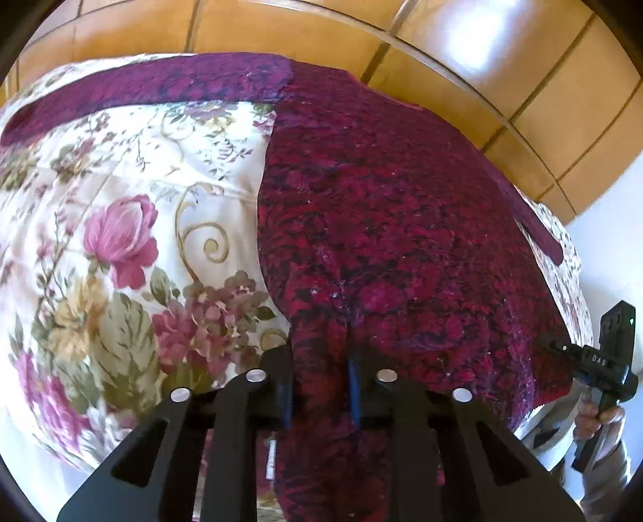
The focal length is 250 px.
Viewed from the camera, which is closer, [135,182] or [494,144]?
[135,182]

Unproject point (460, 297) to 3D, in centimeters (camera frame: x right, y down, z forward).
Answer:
(10.3, 2.3, 16.1)

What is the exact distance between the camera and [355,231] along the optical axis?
159 mm

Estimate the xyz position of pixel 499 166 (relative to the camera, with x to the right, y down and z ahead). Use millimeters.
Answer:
(541, -303, 562)

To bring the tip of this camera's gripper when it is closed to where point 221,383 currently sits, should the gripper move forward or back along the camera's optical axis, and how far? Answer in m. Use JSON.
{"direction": "back", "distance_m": 0.028}

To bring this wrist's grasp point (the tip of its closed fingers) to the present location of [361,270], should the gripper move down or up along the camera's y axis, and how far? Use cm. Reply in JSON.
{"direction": "up", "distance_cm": 3.2}

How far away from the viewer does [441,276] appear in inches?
6.46

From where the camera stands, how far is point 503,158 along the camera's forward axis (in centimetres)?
53.3

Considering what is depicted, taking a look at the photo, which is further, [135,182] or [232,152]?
[232,152]

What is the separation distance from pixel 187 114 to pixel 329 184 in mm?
175

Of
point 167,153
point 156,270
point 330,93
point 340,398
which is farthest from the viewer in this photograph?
point 330,93

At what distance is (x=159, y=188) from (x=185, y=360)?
0.387 feet

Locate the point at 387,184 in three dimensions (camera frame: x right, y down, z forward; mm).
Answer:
(57, -72, 201)

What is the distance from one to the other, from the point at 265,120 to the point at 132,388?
0.262 metres

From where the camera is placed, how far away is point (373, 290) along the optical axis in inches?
5.48

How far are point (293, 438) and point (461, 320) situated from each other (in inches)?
5.26

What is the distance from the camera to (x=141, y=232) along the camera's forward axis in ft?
0.390

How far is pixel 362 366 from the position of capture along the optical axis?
0.282ft

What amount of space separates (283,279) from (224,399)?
68mm

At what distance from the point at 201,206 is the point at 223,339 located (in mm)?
89

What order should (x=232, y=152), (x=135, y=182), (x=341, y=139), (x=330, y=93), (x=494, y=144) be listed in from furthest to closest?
(x=494, y=144) → (x=330, y=93) → (x=341, y=139) → (x=232, y=152) → (x=135, y=182)

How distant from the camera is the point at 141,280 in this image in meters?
0.107

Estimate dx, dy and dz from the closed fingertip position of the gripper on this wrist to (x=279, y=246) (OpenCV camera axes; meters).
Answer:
(-0.022, -0.046, 0.000)

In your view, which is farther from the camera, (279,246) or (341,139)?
(341,139)

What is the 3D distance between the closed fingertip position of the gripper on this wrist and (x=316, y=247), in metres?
0.046

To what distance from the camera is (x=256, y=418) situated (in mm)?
64

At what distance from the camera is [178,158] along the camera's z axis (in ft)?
0.521
